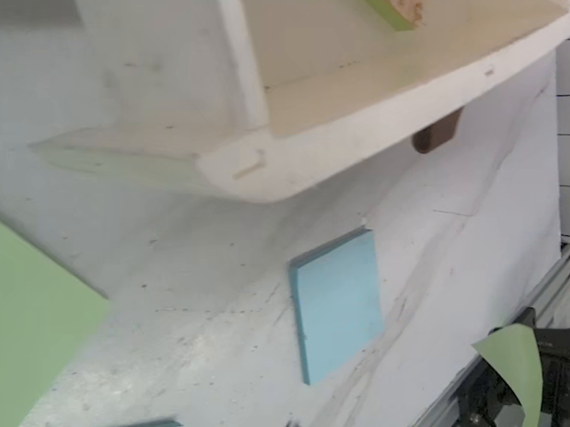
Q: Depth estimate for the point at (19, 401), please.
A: 0.236 m or so.
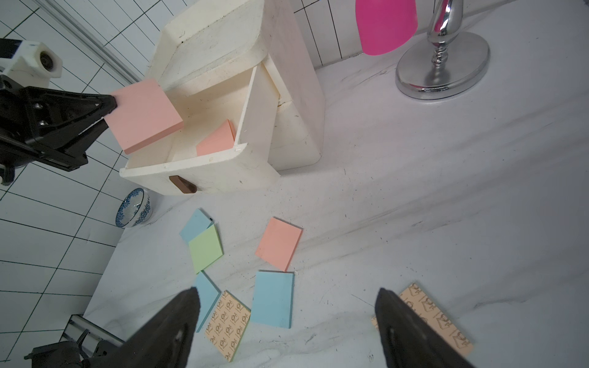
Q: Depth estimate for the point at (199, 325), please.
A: 0.393 m or so.
